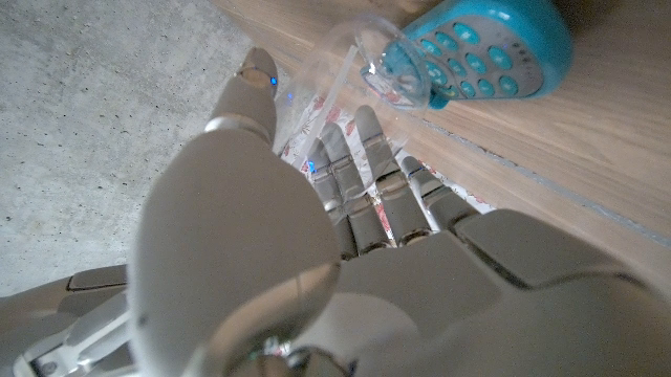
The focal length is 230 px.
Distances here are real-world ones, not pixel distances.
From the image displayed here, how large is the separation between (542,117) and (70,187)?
0.985 meters

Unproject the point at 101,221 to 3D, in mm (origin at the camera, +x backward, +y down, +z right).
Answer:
(-736, 78, -724)

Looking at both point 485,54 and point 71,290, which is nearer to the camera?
point 485,54

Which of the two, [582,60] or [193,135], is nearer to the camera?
[582,60]

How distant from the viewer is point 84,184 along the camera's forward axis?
66.0cm

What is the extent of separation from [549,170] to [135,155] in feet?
3.003

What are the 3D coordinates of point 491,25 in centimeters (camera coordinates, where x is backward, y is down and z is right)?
(-8.3, -5.6, 5.7)

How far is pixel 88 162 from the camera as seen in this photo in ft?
2.097

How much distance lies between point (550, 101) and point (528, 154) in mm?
79

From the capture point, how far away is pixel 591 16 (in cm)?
8.0

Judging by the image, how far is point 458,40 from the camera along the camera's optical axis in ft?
0.326

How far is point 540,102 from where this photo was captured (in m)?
0.131

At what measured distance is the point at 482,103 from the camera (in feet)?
0.560

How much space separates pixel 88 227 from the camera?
0.724 metres

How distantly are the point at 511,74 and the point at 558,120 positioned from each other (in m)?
0.068

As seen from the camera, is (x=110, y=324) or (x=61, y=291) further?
(x=61, y=291)

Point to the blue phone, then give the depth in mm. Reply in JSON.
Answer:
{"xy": [493, 47], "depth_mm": 91}

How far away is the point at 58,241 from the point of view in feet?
2.280
